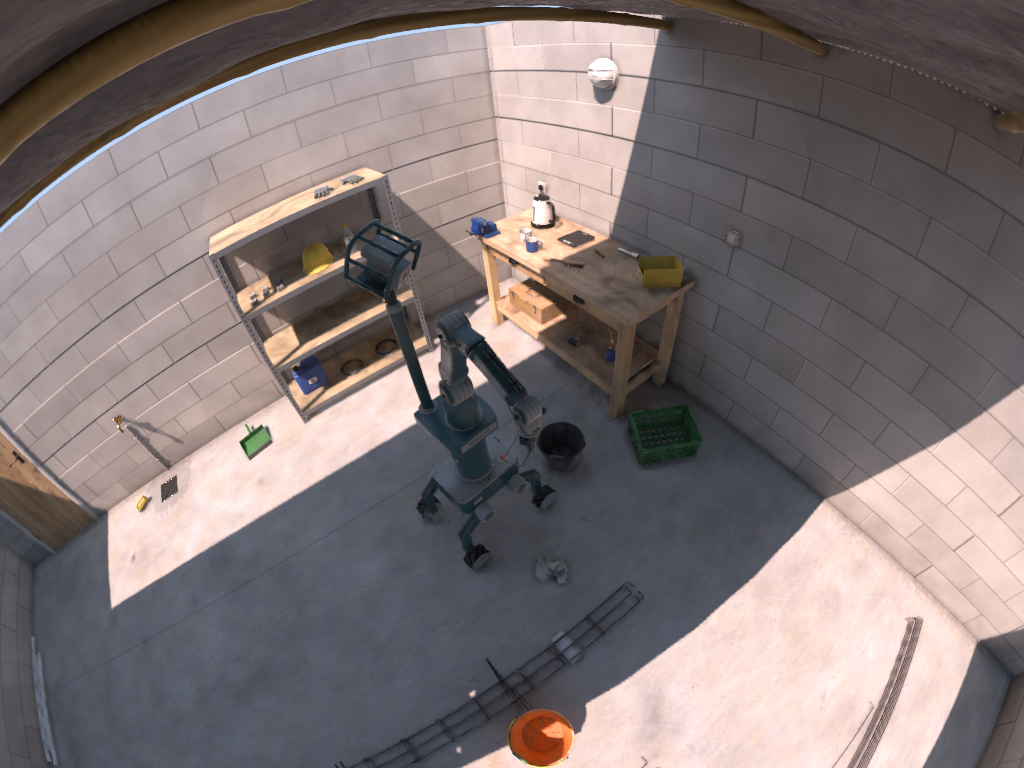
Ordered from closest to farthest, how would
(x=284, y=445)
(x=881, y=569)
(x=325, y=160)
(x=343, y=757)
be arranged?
1. (x=343, y=757)
2. (x=881, y=569)
3. (x=325, y=160)
4. (x=284, y=445)

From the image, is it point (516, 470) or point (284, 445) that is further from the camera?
point (284, 445)

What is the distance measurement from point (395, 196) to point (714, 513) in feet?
10.089

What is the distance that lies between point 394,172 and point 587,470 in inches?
98.01

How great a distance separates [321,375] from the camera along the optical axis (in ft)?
9.777

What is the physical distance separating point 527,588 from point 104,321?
322.7 cm

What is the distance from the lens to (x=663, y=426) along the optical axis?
260.8 centimetres

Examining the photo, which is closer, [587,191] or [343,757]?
[343,757]

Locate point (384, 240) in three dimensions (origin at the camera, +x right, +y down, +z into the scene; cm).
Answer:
(-41.4, -46.6, 125.0)

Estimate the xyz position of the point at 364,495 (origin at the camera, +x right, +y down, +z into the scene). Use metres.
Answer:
(-0.936, 0.707, 2.455)

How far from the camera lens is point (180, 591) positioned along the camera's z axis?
1.939m

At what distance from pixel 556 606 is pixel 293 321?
268.8cm

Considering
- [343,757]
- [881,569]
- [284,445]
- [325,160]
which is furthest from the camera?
[284,445]

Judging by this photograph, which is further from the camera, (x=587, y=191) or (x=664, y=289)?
(x=587, y=191)

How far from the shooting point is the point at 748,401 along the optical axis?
233.6cm

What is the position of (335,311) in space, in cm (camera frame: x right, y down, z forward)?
(-134.1, -55.1, 292.7)

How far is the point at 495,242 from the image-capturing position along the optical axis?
9.003 ft

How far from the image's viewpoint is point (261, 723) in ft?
4.647

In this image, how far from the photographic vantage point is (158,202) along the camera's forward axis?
1.749m

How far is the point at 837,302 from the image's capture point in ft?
5.038

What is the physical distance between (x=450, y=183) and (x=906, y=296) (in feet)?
10.291

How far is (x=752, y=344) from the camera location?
2119 mm

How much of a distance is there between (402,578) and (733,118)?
2.920 metres
